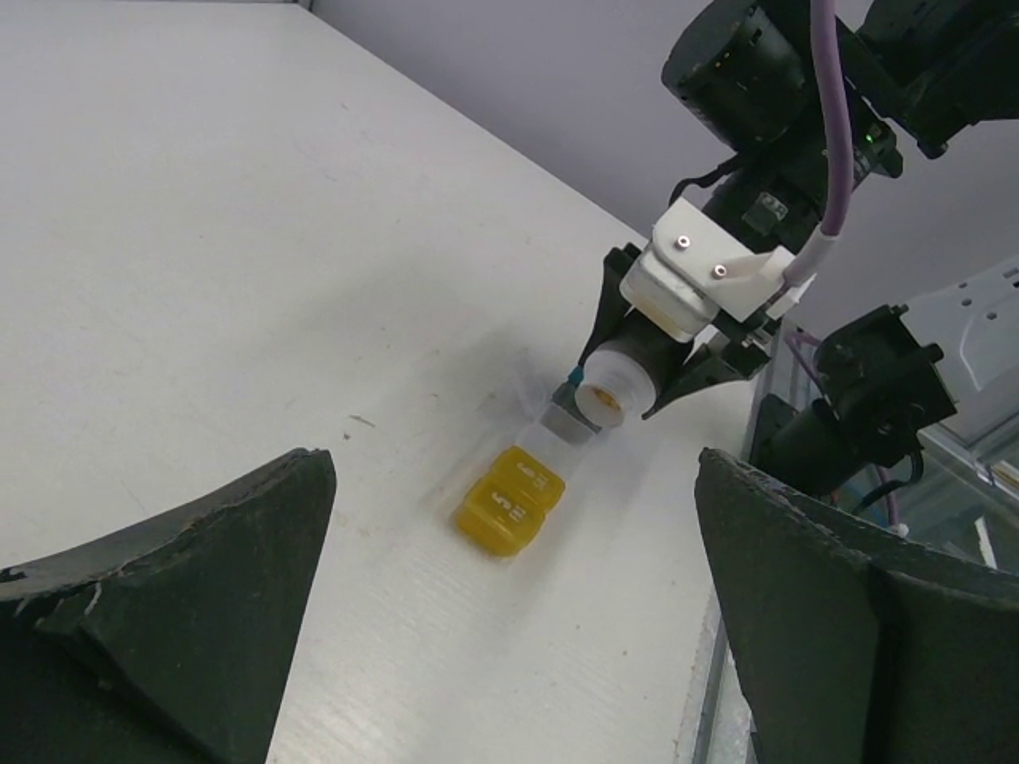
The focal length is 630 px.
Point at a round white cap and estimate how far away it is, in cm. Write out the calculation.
Position in the image: (616, 389)
Endpoints: (585, 416), (638, 363)
Size in the image = √((638 − 585)² + (416 − 363)²) = 75 px
True size ≈ 4.7 cm
Depth = focal length × true size / size in the image = 630 × 4.7 / 75 = 39.5 cm
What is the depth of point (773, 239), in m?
0.321
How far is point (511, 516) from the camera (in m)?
0.327
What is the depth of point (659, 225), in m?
0.268
